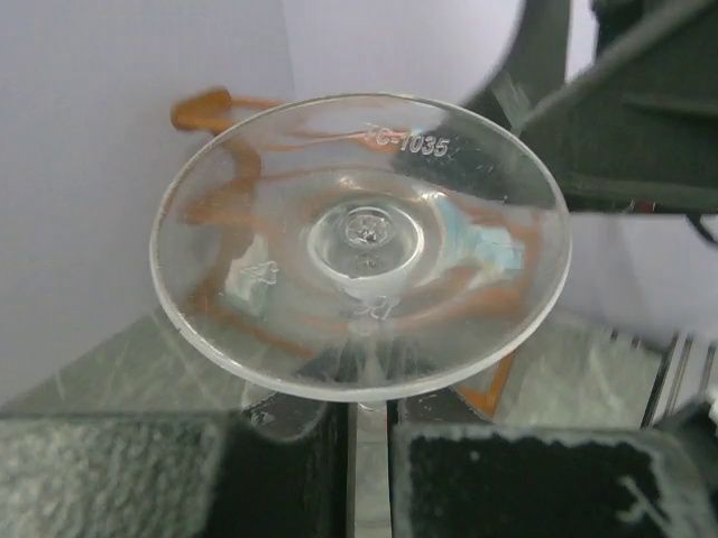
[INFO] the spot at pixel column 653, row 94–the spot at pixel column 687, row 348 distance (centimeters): 67
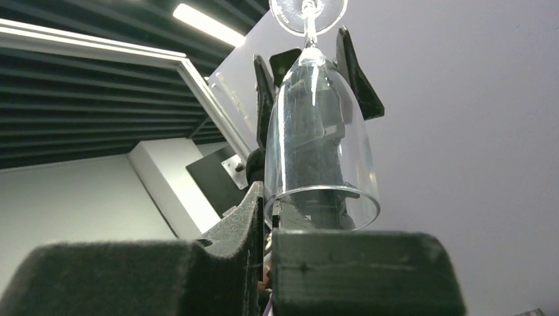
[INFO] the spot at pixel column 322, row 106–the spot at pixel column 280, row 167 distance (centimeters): 4
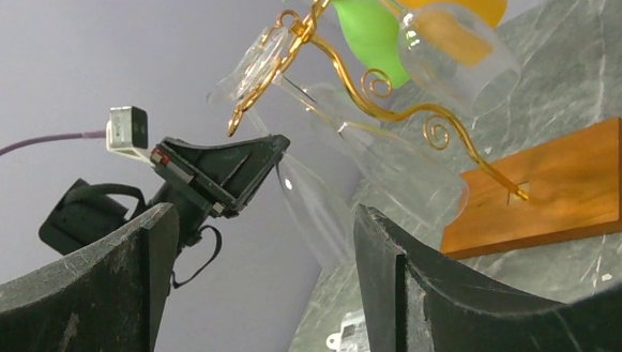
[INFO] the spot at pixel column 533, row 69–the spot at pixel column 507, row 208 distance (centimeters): 24
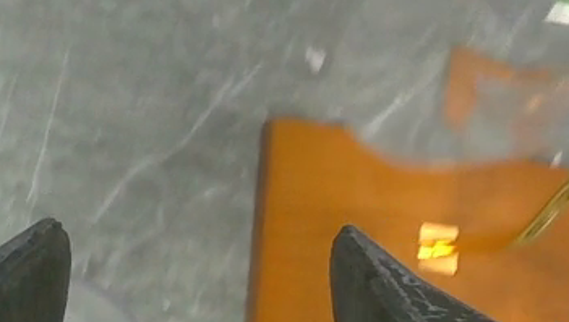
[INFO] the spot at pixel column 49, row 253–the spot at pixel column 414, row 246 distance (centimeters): 30
